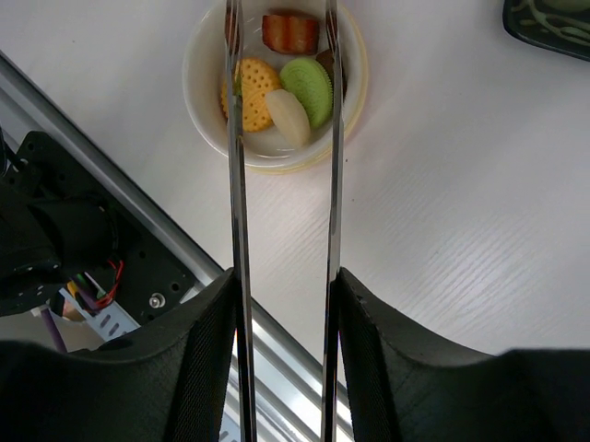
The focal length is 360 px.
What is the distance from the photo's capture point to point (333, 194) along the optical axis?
10.42 inches

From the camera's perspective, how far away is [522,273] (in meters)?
0.246

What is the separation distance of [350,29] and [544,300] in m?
0.219

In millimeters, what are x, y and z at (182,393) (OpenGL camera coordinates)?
(-21, -32, -67)

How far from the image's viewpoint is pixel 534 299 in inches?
9.73

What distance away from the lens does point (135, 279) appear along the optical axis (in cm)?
31.4

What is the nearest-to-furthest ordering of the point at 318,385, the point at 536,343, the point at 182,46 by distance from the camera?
the point at 536,343, the point at 182,46, the point at 318,385

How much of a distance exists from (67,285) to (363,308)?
0.337 meters

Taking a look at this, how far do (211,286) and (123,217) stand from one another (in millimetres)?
223

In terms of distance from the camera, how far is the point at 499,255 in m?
0.248

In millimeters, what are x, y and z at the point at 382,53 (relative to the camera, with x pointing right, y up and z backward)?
(59, 116, -244)

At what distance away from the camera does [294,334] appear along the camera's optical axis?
29.6cm

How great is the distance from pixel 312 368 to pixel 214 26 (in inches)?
10.30

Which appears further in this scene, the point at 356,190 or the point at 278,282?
the point at 278,282

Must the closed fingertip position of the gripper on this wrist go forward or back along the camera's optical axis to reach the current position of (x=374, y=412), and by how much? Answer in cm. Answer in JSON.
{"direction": "back", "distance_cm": 7.4}

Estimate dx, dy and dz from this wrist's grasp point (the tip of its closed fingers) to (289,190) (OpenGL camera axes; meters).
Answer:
(0.000, 0.046, -0.127)

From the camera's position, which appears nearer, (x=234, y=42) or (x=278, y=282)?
(x=234, y=42)

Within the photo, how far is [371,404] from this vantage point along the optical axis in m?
0.078

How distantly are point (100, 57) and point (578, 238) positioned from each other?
382 millimetres

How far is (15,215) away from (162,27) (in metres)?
0.173

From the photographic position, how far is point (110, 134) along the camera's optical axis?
305 mm

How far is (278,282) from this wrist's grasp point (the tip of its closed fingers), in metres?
0.145

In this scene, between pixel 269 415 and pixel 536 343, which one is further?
pixel 269 415

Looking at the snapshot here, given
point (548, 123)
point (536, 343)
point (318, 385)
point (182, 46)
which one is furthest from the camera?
point (318, 385)

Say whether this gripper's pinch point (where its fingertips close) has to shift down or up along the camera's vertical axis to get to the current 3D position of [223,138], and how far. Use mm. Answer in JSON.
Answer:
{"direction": "up", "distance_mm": 75}

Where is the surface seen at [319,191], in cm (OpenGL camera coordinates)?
(1.8, 2.4, -27.1)

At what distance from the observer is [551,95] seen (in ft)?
0.736
